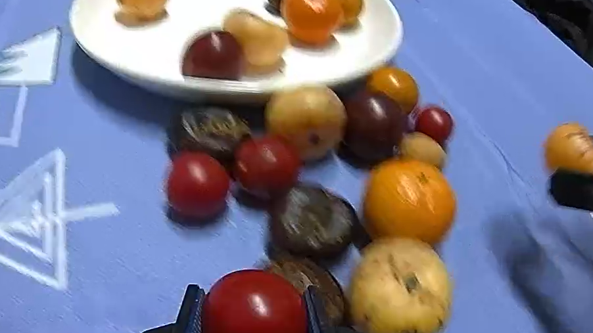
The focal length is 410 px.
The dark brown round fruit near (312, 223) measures 0.038 meters across.
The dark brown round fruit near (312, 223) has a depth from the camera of 0.175 meters.
